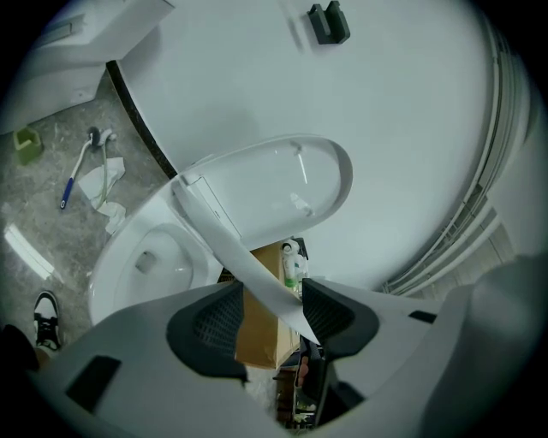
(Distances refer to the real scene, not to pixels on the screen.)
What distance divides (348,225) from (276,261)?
0.731 m

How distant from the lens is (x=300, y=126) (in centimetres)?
49.9

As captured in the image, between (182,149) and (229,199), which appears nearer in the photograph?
(229,199)

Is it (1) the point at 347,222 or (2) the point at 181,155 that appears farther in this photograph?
(1) the point at 347,222

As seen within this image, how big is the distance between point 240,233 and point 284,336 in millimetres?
466

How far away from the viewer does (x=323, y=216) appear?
508 mm

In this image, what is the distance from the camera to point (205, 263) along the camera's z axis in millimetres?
404

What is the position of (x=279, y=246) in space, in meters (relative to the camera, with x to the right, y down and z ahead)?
(0.027, 0.122, 0.570)

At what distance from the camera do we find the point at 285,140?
332 mm

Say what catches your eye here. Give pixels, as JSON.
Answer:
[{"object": "bowl", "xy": [150, 257]}]

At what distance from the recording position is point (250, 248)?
542 mm

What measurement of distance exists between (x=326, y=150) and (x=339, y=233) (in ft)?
2.742

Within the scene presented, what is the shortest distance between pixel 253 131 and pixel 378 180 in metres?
0.756

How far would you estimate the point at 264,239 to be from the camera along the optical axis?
543 mm

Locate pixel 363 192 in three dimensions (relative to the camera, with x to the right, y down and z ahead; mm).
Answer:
(574, -171, 723)

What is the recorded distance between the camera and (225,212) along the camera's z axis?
0.476m

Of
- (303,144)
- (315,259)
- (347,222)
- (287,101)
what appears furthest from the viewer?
(315,259)

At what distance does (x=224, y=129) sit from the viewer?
513 millimetres
